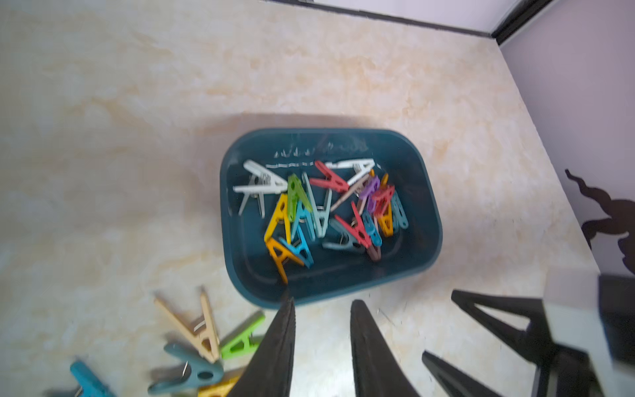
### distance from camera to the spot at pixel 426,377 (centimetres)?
28.2 cm

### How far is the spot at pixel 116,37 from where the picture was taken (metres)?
0.268 m

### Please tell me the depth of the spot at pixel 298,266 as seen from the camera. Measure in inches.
10.3 in

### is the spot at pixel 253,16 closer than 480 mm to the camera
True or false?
True

